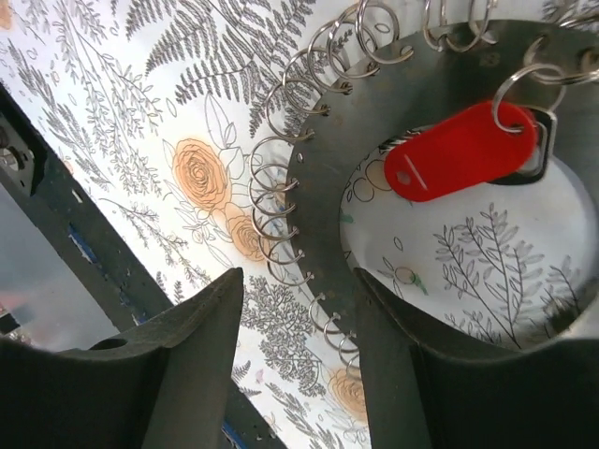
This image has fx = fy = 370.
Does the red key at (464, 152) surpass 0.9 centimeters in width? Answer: yep
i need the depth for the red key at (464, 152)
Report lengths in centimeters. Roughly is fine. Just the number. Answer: 11
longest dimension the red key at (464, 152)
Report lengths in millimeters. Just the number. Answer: 48
